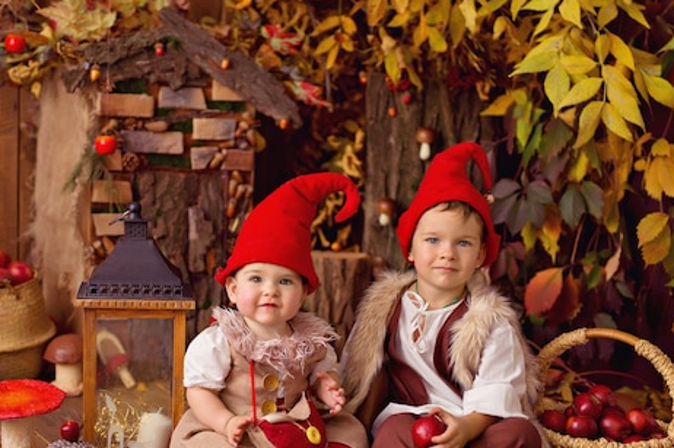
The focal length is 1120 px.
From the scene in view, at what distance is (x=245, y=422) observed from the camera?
7.83 feet

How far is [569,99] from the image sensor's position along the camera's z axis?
279cm

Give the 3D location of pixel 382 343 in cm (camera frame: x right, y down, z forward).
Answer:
(11, 29, 270)

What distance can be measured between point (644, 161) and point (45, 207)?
183 cm

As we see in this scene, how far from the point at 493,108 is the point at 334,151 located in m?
0.64

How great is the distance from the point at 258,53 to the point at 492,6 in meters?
0.81

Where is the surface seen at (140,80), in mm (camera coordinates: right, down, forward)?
(-578, -421, 3309)

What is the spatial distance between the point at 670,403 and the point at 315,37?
1.55m

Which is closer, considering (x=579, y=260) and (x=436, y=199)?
(x=436, y=199)

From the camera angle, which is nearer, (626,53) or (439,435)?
(439,435)

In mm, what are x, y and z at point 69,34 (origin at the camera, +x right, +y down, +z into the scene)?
(-799, -566, 3352)

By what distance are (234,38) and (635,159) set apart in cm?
125

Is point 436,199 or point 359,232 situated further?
point 359,232

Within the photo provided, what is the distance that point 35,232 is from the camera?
364cm

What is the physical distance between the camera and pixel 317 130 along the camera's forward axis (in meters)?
3.69

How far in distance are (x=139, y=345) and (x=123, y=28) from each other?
4.07 feet

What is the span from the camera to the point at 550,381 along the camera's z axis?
3.15 m

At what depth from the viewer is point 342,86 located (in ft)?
11.9

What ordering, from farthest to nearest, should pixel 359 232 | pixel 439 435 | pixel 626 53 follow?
pixel 359 232, pixel 626 53, pixel 439 435

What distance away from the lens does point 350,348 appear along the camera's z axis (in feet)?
8.98

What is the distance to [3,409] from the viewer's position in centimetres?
246

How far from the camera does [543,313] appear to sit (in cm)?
319

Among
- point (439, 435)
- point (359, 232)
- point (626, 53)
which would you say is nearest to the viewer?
point (439, 435)
